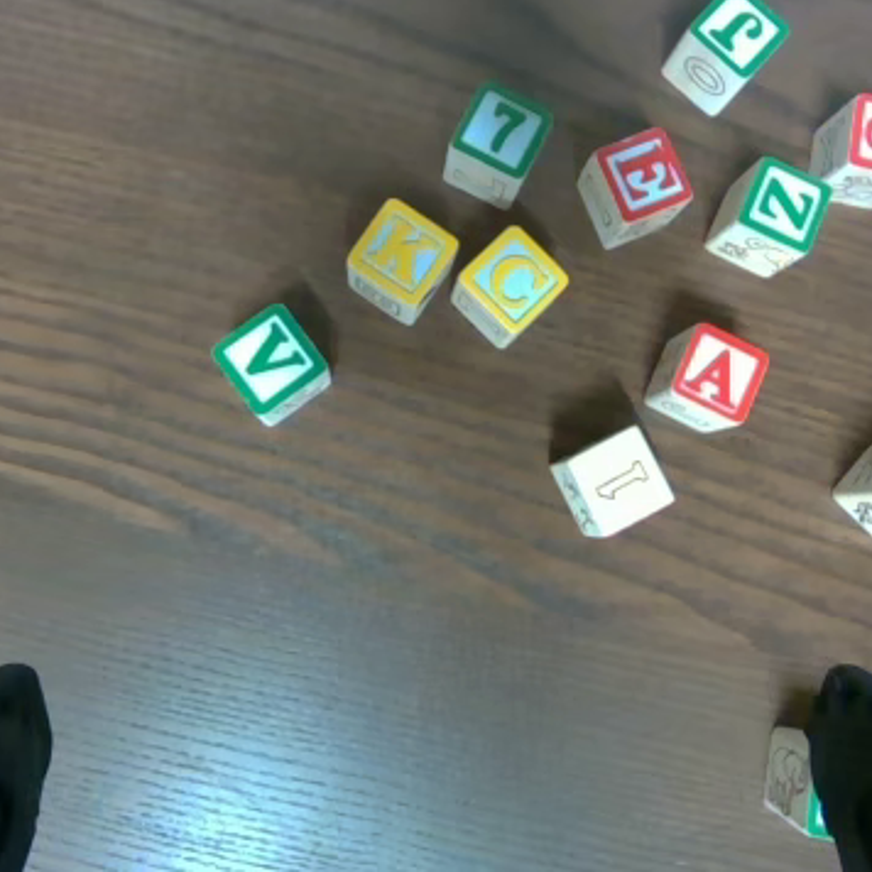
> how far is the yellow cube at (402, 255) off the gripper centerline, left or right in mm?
7 to the left
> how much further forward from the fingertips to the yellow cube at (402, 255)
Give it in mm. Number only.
209
